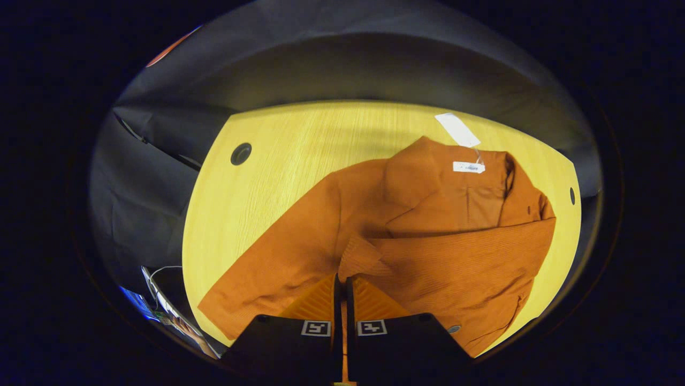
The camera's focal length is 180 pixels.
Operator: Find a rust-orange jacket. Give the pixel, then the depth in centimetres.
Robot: (438, 236), 17 cm
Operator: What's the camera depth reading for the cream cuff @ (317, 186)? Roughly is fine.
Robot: I can't spot any cream cuff.
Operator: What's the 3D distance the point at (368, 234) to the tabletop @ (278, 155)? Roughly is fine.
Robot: approximately 19 cm
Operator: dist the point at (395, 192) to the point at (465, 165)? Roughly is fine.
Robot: approximately 12 cm
